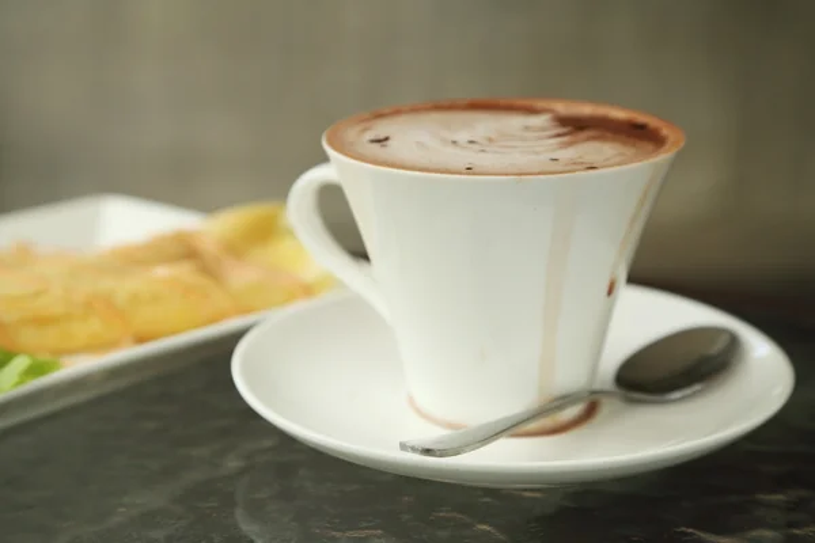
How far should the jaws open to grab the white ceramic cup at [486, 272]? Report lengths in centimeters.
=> 7.9 cm
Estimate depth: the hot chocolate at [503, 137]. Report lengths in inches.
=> 16.4 in
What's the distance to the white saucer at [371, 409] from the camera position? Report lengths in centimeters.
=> 41.6 cm
